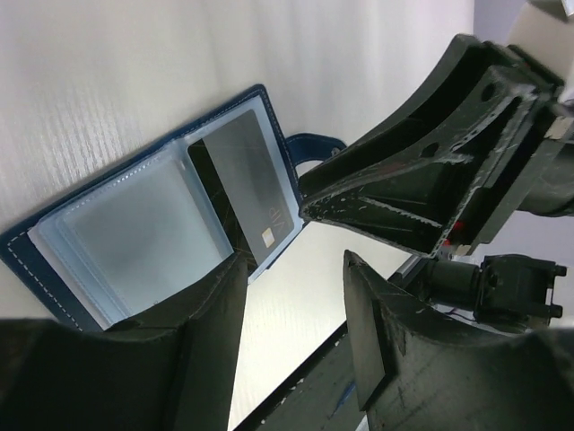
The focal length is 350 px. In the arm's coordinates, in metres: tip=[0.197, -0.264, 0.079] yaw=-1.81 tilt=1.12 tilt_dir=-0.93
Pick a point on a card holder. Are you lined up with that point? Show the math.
Card holder: pixel (210, 192)
Going straight down, the gripper lands at: (204, 245)
Error right in the picture: about 0.004 m
Error up in the picture: about 0.028 m
Picture right, in the arm's axes = (cos(yaw), sin(yaw)) = (cos(-1.81), sin(-1.81)) = (-0.237, -0.972)
Picture up, in the arm's axes = (-sin(yaw), cos(yaw)) = (0.972, -0.237)
Move = error right * picture right + error up * picture up = 0.004 * (-0.237, -0.972) + 0.028 * (0.972, -0.237) = (0.026, -0.011) m
Target = tip + move = (0.197, -0.264) + (0.026, -0.011) = (0.223, -0.275) m
Length of the move = sqrt(0.026^2 + (-0.011)^2) = 0.028 m
Lined up (within 0.02 m)? 0.028 >= 0.02, so no
